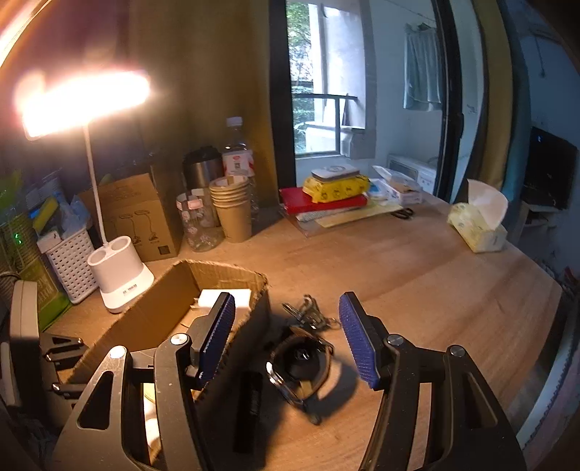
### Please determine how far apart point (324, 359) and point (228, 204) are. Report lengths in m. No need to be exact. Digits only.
0.28

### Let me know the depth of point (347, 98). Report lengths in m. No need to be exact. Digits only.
1.96

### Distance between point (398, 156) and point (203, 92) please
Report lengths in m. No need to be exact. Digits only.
2.32

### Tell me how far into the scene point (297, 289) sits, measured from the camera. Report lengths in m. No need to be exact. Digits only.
0.30

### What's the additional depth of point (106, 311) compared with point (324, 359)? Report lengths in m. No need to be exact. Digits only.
0.06

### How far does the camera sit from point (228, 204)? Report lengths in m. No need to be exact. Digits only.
0.36

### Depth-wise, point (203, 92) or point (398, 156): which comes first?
point (203, 92)

